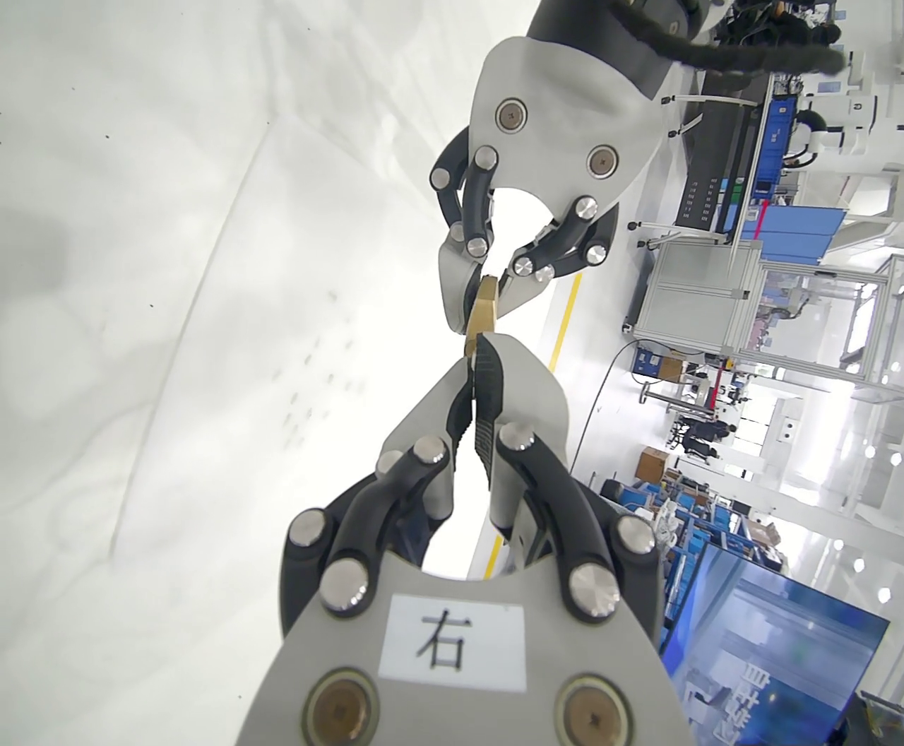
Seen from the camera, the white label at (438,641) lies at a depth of 51 mm.
